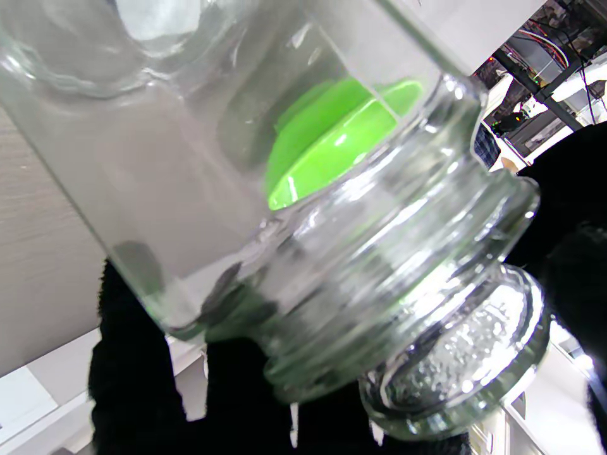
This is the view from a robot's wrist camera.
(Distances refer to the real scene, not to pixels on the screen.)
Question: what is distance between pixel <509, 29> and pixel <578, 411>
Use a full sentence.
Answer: The direct distance between pixel <509, 29> and pixel <578, 411> works out to 883 millimeters.

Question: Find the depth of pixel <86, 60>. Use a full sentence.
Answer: The estimated depth of pixel <86, 60> from the camera is 113 millimeters.

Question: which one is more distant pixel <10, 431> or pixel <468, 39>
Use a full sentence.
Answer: Of the two, pixel <10, 431> and pixel <468, 39>, the farther is pixel <468, 39>.

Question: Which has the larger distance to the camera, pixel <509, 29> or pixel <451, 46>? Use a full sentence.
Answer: Measured from the camera, the farther of pixel <509, 29> and pixel <451, 46> is pixel <509, 29>.

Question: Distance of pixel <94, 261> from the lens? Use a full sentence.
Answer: The depth of pixel <94, 261> is 280 millimeters.

